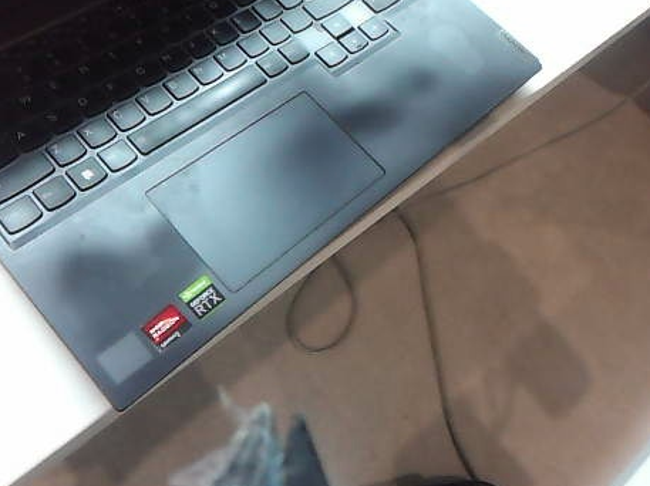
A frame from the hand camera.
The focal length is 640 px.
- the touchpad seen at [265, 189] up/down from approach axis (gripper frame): Down by 105 mm.
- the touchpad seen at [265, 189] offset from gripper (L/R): Left by 37 mm.
